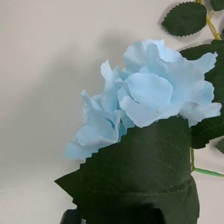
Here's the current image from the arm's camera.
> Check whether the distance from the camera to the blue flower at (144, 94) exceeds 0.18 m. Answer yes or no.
No
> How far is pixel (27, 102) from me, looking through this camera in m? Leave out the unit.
0.15
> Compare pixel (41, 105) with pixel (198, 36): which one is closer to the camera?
pixel (41, 105)
